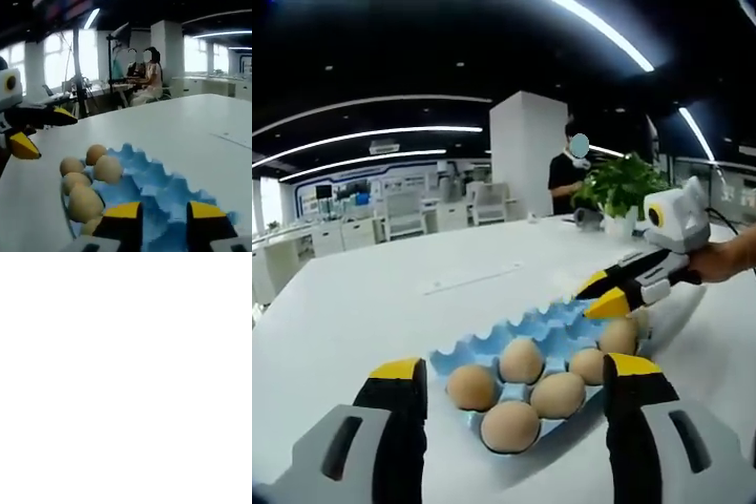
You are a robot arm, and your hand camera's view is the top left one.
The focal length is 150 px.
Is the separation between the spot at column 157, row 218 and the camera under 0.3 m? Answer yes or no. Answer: yes
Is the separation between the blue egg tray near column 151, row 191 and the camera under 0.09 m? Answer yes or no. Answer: no
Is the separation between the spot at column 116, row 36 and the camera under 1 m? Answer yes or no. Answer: no
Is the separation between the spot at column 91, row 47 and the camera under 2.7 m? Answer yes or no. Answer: no
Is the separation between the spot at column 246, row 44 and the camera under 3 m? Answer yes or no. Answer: no
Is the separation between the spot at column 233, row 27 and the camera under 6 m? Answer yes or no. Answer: yes
